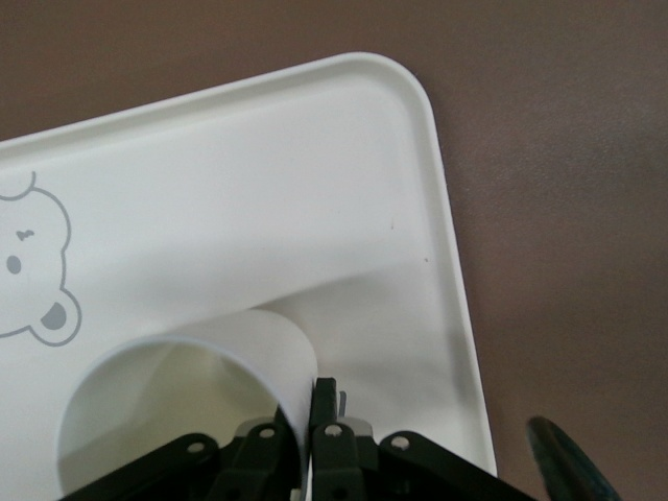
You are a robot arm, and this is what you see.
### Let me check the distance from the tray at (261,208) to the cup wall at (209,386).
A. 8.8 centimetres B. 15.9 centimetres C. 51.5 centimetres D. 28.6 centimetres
A

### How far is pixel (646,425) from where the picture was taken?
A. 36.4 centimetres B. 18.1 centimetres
B

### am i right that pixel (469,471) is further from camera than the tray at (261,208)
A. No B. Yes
A

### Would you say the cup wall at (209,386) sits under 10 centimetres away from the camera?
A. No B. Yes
A

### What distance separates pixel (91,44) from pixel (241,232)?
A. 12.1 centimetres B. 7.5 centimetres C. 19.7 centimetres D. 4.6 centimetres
A

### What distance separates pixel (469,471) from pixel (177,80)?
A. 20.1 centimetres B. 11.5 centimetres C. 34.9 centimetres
A

